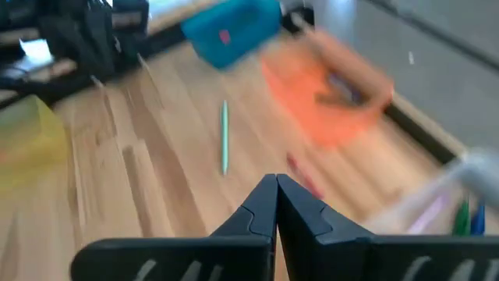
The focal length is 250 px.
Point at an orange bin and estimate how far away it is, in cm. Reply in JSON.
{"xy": [313, 58], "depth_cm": 47.9}
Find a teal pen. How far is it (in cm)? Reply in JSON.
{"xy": [224, 105], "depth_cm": 46.7}
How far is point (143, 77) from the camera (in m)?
0.559
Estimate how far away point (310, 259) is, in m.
0.061
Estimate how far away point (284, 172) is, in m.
0.378
